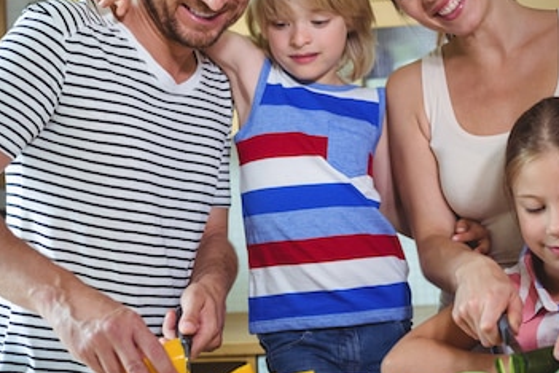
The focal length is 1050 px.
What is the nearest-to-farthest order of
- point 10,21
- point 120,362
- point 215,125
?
point 120,362 < point 215,125 < point 10,21

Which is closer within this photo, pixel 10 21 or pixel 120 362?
pixel 120 362

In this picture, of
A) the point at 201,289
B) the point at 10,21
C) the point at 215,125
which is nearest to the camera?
the point at 201,289

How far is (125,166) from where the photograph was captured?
1638mm

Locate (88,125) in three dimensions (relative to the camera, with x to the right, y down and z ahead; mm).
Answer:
(-295, -95, 1614)

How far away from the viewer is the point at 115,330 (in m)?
1.20

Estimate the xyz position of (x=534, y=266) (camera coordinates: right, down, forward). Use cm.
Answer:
(41, 13, 167)

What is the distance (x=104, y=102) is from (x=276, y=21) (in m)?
0.40

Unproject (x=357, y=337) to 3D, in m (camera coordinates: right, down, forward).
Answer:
(0.13, 0.26, 1.80)

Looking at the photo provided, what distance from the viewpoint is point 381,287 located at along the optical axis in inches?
71.5

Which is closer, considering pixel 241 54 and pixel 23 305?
pixel 23 305

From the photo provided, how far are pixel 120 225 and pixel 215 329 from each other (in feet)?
0.84

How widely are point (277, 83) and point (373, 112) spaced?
182mm

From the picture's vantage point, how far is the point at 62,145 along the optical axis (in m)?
1.61

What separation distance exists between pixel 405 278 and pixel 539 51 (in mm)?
464

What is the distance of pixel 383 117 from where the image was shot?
1894 mm

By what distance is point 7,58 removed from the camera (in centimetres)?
150

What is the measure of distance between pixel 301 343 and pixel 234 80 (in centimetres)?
48

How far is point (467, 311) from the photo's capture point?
1395 millimetres

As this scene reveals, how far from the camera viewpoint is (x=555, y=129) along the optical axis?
1.56m

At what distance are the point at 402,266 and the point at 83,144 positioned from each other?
62 cm

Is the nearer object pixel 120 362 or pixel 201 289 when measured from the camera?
pixel 120 362

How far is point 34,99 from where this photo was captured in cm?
151
